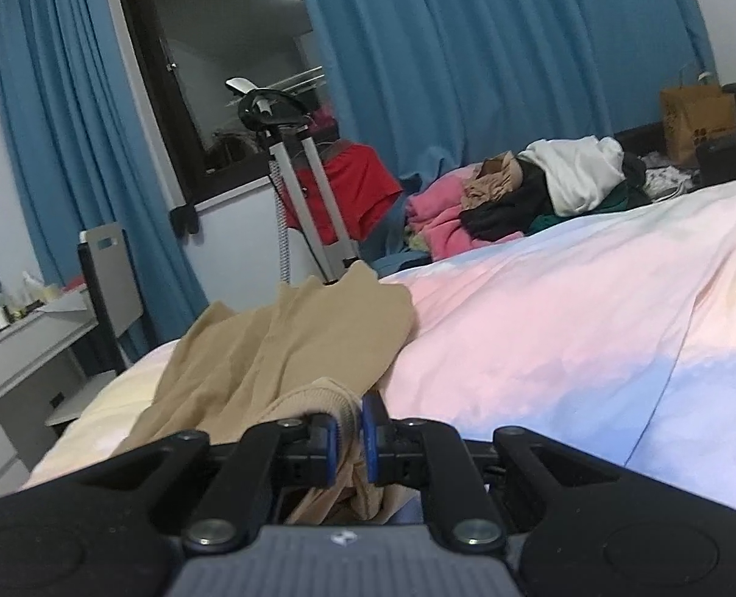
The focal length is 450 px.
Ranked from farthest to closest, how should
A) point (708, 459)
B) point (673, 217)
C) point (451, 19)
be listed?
point (451, 19)
point (673, 217)
point (708, 459)

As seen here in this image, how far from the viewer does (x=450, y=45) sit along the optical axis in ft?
4.694

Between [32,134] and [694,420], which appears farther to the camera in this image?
[32,134]

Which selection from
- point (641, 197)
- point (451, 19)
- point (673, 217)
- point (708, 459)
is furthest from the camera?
point (451, 19)

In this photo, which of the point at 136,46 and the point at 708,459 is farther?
the point at 136,46

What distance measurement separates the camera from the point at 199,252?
5.854ft

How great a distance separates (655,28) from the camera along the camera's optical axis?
4.253 feet

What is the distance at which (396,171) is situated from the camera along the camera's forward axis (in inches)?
59.52

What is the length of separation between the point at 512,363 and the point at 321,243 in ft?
3.204

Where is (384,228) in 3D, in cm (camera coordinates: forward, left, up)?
(139.6, -5.2, 21.7)

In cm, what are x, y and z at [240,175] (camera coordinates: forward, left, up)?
(175.0, 51.5, 50.1)

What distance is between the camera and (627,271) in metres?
0.411

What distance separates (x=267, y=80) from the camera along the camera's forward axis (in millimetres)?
1662

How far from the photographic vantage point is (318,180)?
1.226 meters

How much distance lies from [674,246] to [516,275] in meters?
0.190

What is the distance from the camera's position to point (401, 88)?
1.447 meters

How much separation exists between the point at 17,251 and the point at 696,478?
2.207 metres

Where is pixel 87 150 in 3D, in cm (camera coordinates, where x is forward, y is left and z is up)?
(154.4, 114.9, 61.8)

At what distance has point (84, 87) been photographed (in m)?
1.418

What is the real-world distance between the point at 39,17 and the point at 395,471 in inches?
88.52

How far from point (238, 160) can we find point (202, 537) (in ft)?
6.177

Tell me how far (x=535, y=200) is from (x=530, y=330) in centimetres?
82.3
